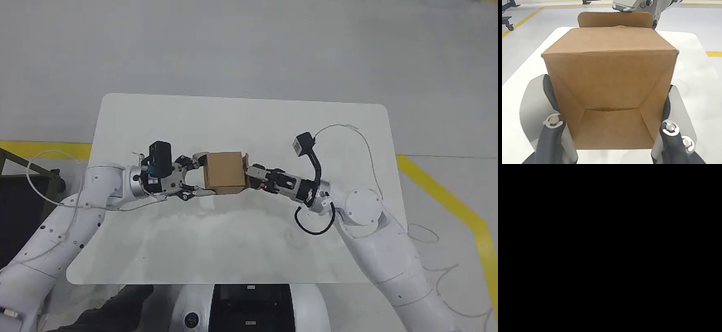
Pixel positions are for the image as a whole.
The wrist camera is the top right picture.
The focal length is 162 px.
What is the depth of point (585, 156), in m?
0.285
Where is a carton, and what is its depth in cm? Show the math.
Position in the image: (609, 69)
Edges: (553, 88), (669, 86)
Size in the image = √((669 − 553)² + (88 − 86)²) = 116 px
Physical size ≈ 7.7 cm
Distance = focal length × physical size ÷ size in the image = 162 × 7.7 ÷ 116 = 10.8 cm
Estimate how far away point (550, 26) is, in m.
2.304
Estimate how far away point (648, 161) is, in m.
0.274
